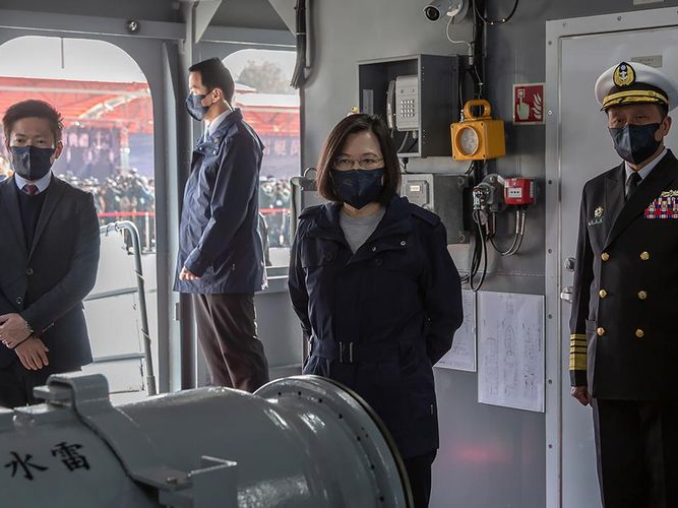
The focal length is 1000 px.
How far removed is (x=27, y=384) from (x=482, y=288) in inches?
75.6

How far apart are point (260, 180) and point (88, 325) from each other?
4.83ft

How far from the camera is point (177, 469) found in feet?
3.75

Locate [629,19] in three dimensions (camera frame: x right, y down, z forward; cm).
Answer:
(110, -89, 379)

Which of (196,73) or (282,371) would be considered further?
(282,371)

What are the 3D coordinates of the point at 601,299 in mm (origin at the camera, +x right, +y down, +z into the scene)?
(865, 149, 3310)

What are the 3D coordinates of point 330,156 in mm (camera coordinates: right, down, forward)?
(-25, -295, 3049)

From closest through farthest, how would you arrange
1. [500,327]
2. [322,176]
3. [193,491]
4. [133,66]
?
1. [193,491]
2. [322,176]
3. [500,327]
4. [133,66]

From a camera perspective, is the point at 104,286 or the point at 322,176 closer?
the point at 322,176

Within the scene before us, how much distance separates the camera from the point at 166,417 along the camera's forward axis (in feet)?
4.01

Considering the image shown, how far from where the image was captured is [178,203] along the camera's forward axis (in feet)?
19.5

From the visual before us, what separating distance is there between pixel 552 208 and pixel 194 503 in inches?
126

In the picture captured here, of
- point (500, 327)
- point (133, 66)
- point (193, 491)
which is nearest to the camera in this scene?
point (193, 491)

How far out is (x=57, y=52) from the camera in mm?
5527

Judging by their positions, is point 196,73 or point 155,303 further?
point 155,303

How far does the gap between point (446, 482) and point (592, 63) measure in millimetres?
1950

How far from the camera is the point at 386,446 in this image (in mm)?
1313

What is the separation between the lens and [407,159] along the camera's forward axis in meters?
4.59

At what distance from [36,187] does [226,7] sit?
2513 mm

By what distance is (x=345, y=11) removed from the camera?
16.1 feet

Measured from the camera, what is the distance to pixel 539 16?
4.09 metres

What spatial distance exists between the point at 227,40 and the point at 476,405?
2768 mm

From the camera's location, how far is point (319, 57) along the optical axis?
5.06 metres
